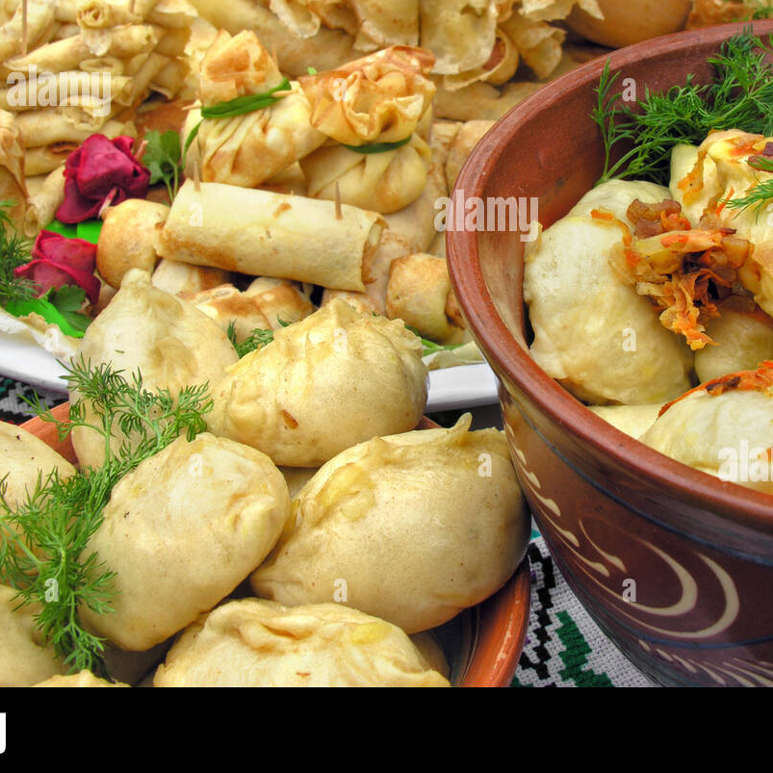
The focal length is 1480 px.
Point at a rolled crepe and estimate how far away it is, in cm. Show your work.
Pixel: (270, 234)
Edge pixels: (167, 221), (373, 248)
Span in pixels = √((373 - 167)² + (248 - 221)²) = 208 px
Real span ≈ 9.0 cm
Distance from the camera = focal length · real span / span in pixels = 1480 · 9.0 / 208 = 64.0 cm
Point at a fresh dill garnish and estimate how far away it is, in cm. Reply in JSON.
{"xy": [724, 99], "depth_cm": 50.5}
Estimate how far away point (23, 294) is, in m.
0.644
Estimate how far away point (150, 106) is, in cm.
78.6
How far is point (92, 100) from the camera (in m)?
0.712
